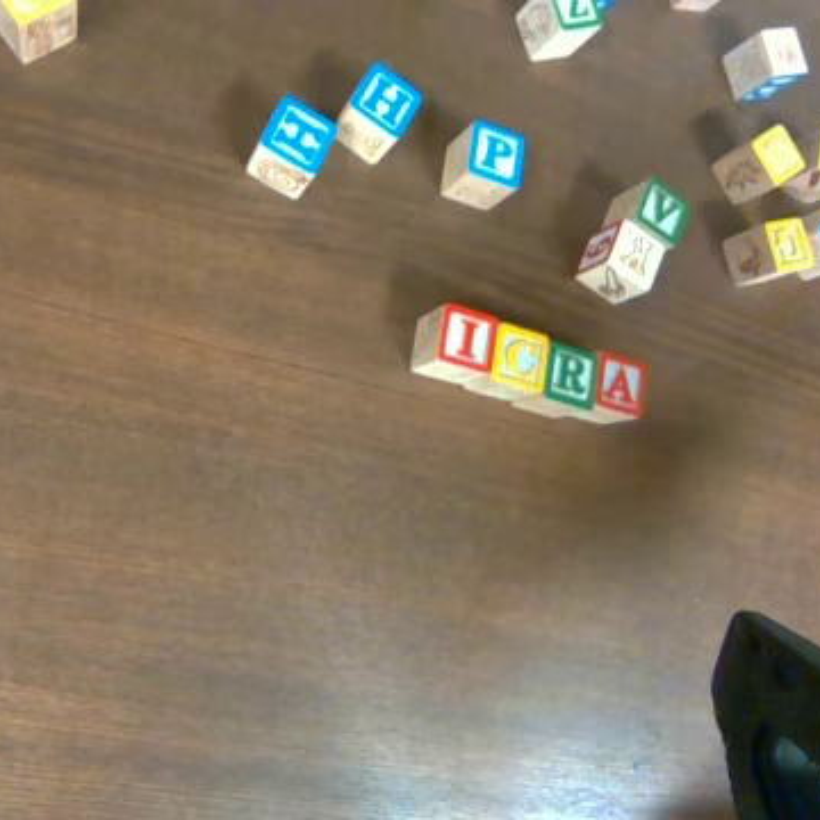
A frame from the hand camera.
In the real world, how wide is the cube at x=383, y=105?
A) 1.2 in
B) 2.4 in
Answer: A
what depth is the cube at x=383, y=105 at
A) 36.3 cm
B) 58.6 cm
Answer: A
